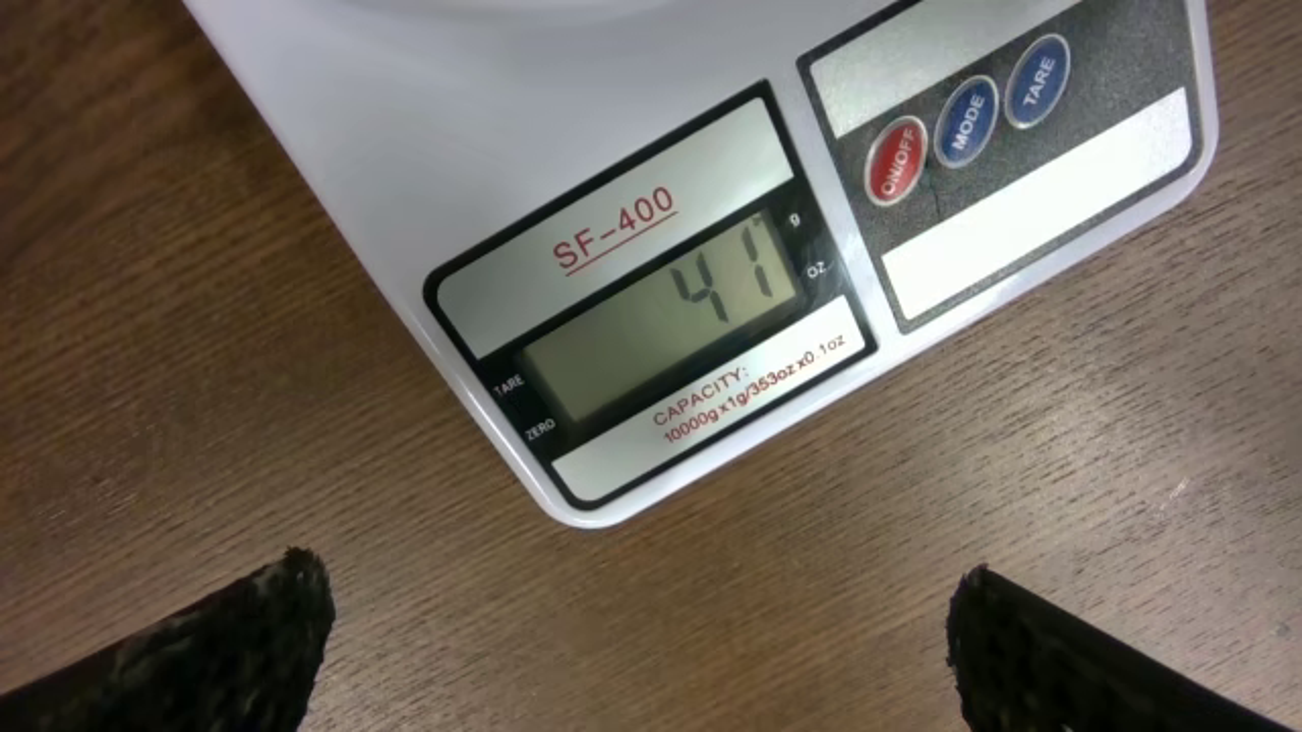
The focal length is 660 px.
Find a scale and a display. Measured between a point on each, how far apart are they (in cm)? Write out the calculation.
Scale: pixel (684, 202), depth ≈ 11.4 cm
Display: pixel (725, 283), depth ≈ 12.1 cm
Gap across the image ≈ 1.5 cm
Depth gap = 12.1 - 11.4 = 0.7 cm
Total distance = √(gap across the image² + depth gap²) = √(1.5² + 0.7²) = 1.7 cm
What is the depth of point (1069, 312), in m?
0.151
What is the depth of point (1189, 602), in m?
0.177
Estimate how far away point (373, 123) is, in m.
0.103
